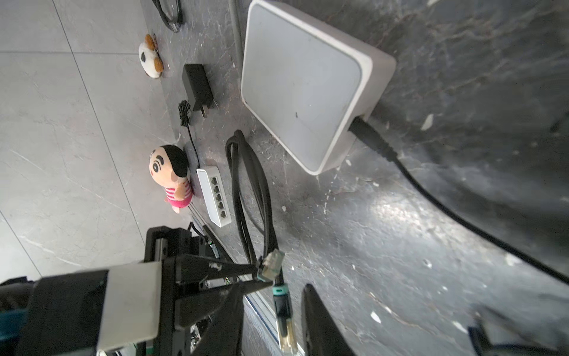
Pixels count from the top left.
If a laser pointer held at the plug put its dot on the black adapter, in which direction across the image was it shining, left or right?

left

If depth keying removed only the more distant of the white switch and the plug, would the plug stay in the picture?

yes

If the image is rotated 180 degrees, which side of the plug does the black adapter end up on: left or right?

right

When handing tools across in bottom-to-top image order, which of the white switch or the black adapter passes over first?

the white switch

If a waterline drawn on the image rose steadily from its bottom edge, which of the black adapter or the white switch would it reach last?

the black adapter

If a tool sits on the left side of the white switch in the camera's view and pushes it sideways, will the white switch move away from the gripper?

no

